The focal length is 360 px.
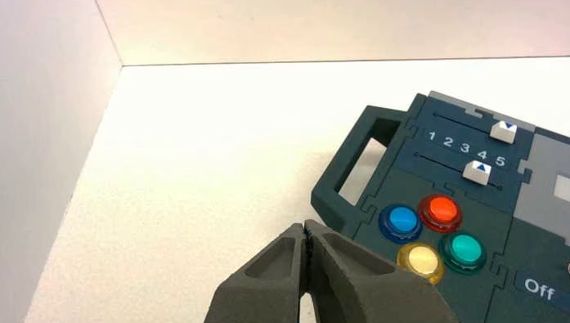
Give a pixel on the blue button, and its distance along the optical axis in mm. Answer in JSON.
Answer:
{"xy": [401, 220], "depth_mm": 268}

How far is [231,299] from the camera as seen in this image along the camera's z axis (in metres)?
0.075

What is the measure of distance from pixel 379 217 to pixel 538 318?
0.121 meters

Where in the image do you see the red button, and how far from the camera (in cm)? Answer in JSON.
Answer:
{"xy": [443, 210], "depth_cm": 27.2}

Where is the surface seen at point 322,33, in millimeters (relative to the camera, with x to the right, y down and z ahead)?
(52, -177, 501)

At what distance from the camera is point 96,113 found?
0.458 metres

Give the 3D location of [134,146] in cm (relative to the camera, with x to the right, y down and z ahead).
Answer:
(-18.9, -1.8, 44.2)

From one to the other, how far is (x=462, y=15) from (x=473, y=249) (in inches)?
14.08

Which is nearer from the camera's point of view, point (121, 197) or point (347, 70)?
point (121, 197)

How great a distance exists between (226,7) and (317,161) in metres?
0.238

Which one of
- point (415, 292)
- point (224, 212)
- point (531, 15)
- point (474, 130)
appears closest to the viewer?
point (415, 292)

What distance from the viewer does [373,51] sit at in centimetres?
52.0

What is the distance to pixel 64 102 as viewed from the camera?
39.6 centimetres

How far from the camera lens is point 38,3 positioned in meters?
0.363

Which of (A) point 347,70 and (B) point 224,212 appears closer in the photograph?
(B) point 224,212

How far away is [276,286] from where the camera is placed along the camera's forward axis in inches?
3.24

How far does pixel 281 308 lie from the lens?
7.3 cm

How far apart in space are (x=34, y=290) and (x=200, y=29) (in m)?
0.371

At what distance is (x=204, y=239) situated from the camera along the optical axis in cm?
36.5
